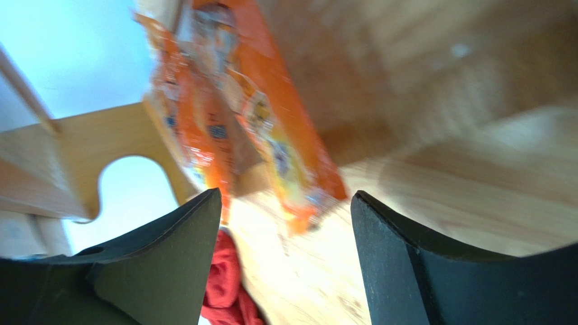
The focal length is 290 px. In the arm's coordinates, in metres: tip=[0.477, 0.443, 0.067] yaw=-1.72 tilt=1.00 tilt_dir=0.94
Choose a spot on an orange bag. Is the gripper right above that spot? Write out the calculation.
Orange bag: pixel (235, 48)
Spot straight below the gripper: (284, 194)
Offset right in the image ≈ -0.028 m
Offset up in the image ≈ 0.069 m
Image right, in the arm's axes = (cos(yaw), sin(yaw)) = (cos(-1.72), sin(-1.72)) = (-0.149, -0.989)
Image up, in the arm's axes = (-sin(yaw), cos(yaw)) = (0.989, -0.149)
Move = offset right × image right + offset up × image up = -0.028 × (-0.149, -0.989) + 0.069 × (0.989, -0.149) = (0.072, 0.017) m
New position = tip + move = (0.477, 0.443) + (0.072, 0.017) = (0.549, 0.460) m
Length of the move = √(0.072² + 0.017²) = 0.074 m
Lined up (within 0.02 m)? 0.074 ≥ 0.02, so no
